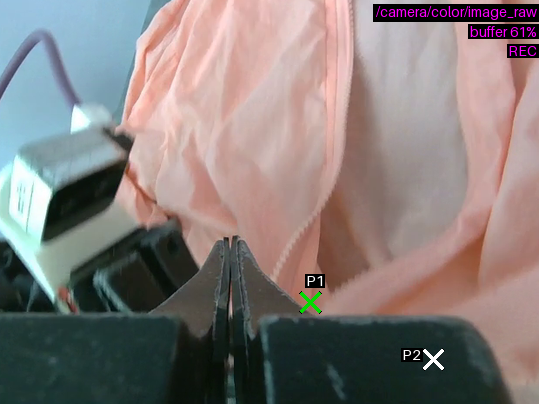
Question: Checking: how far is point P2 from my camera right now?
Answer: In camera coordinates, point P2 has a depth of 1.3 inches.

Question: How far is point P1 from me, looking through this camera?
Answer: The picture puts point P1 at a depth of 8.3 inches.

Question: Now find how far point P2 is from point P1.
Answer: Straight-line distance, point P1 to point P2: 7.3 inches.

